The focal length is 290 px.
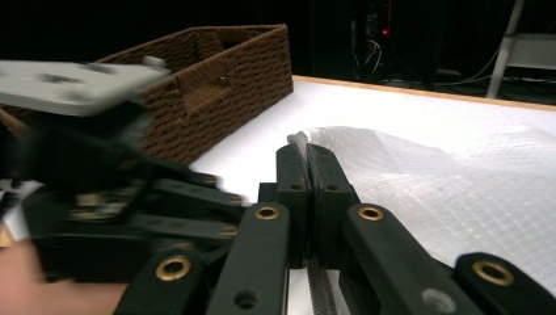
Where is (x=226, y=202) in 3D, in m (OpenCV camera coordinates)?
(-0.028, 0.025, 0.154)

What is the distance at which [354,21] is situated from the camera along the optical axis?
1.709 metres

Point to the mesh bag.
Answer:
[459,190]

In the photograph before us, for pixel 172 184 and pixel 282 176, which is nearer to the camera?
pixel 282 176

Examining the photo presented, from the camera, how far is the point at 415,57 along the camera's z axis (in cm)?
161.5

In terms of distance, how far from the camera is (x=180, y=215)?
0.156m

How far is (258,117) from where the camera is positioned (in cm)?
47.7

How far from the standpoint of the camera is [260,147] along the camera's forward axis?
1.323 ft

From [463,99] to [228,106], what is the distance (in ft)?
1.114

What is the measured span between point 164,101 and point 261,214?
31.2cm

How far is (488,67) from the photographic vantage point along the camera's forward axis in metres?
1.483

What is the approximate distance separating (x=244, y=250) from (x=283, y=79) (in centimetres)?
47.1

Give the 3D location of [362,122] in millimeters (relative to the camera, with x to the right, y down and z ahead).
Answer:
(121, -49, 405)

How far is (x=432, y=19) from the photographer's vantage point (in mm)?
1406

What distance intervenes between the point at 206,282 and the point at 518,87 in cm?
196.0

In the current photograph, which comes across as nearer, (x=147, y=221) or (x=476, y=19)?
(x=147, y=221)

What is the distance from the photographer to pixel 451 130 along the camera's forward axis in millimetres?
349

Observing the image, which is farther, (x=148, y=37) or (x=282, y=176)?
(x=148, y=37)
